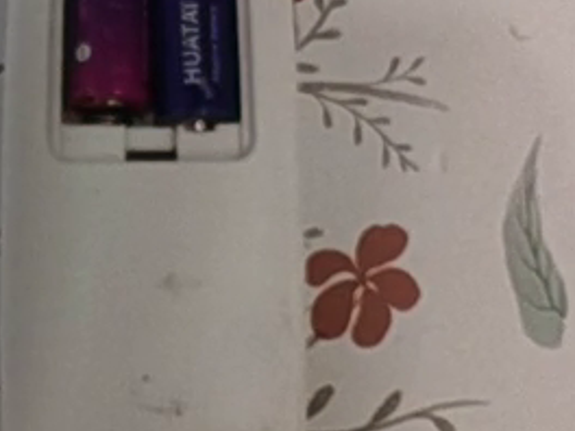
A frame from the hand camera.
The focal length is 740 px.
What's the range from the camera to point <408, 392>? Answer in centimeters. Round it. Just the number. 11
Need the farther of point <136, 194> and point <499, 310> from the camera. point <499, 310>
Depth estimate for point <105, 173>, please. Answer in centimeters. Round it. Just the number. 8
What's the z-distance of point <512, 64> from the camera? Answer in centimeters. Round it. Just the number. 11
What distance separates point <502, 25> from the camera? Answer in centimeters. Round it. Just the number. 11
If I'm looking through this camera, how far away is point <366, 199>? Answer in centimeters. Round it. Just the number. 11
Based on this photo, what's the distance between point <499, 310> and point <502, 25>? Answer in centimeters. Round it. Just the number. 4
